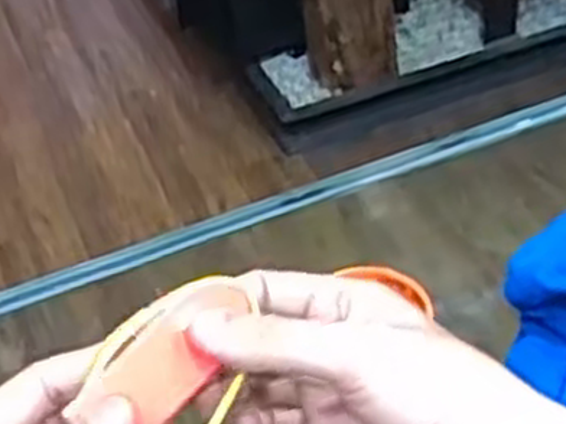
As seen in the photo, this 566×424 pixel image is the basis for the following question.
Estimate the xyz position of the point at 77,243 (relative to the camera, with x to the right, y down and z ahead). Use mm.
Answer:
(-467, 75, 2522)

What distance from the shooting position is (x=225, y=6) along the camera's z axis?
2.740 m

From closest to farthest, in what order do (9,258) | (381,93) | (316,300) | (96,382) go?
(96,382)
(316,300)
(9,258)
(381,93)

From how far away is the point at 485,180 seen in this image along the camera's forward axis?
8.061 ft

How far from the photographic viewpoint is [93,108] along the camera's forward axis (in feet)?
9.493

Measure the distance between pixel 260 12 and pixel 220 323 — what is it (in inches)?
95.53

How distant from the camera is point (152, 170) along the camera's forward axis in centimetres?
268.2

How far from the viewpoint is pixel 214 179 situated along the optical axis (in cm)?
272.0

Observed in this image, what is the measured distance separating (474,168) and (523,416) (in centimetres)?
212.2

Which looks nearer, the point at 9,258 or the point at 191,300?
the point at 191,300

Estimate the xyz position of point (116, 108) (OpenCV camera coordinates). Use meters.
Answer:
(-0.429, -0.265, 2.893)

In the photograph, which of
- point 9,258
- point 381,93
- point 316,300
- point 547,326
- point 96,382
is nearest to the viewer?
point 96,382

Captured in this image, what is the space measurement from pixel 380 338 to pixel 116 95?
8.666 ft

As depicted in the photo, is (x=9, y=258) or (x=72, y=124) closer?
(x=9, y=258)

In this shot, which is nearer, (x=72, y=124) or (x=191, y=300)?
(x=191, y=300)

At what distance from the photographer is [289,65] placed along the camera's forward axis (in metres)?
2.764

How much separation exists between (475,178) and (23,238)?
1.044 m

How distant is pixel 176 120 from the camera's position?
111.52 inches

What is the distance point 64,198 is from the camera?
103.27 inches

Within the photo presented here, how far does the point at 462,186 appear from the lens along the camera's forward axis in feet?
7.999

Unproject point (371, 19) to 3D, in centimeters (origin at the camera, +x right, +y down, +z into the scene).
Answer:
(21.5, -45.7, 257.7)

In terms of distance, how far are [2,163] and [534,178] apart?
132.4 cm

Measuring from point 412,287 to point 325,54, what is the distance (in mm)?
2131
